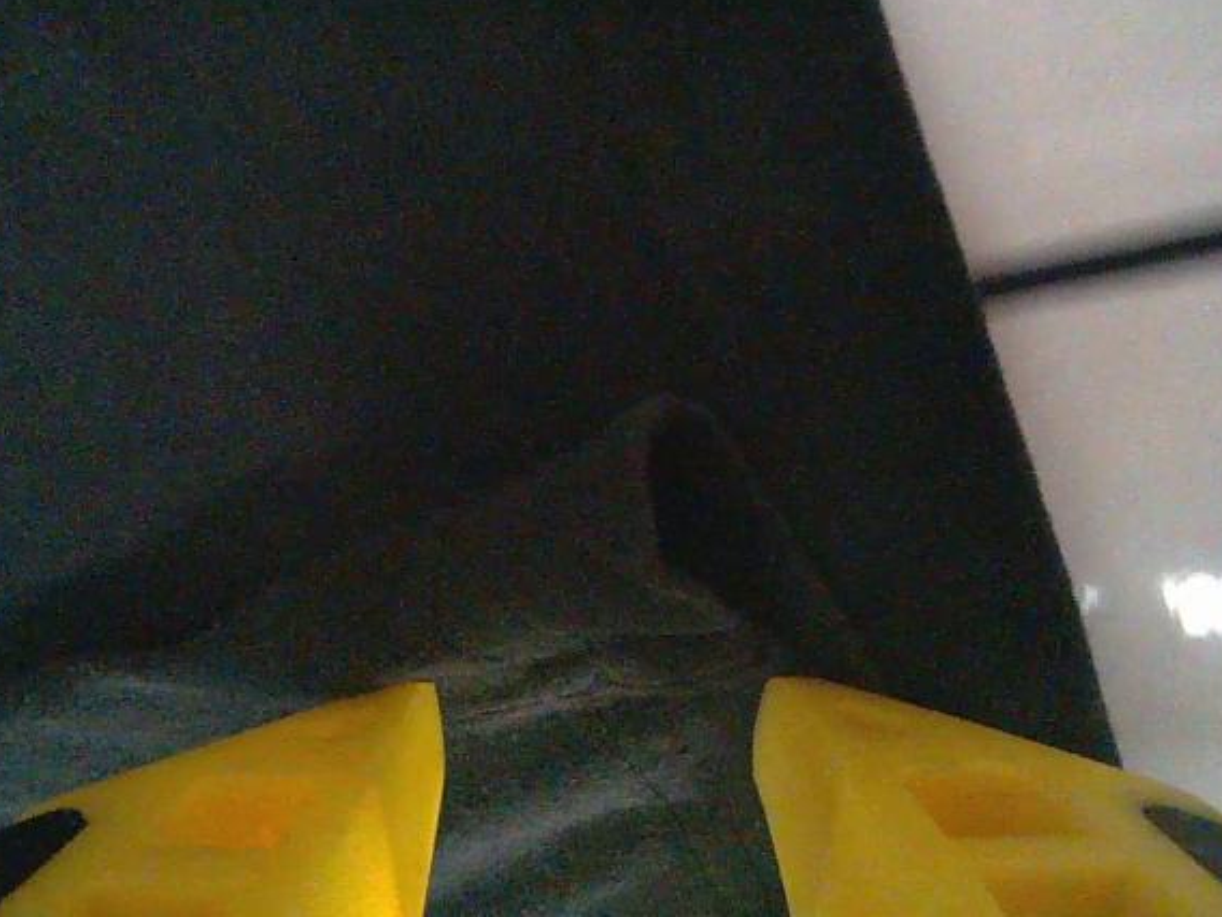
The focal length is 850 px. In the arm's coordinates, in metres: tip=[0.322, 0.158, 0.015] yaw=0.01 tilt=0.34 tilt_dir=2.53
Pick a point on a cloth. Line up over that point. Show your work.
Cloth: pixel (601, 614)
Where the gripper would land: (619, 695)
Error right in the picture ~ -0.002 m
Error up in the picture ~ 0.010 m
Picture right, in the arm's axes = (cos(yaw), sin(yaw)) = (cos(0.01), sin(0.01)) = (1.000, 0.010)
Picture up, in the arm's axes = (-sin(yaw), cos(yaw)) = (-0.010, 1.000)
Move = error right * picture right + error up * picture up = -0.002 * (1.000, 0.010) + 0.010 * (-0.010, 1.000) = (-0.002, 0.010) m
New position = tip + move = (0.322, 0.158) + (-0.002, 0.010) = (0.320, 0.168) m
Distance to move = sqrt((-0.002)**2 + 0.010**2) = 0.010 m
Lined up to begin with (within 0.02 m)? 0.010 < 0.02, so yes
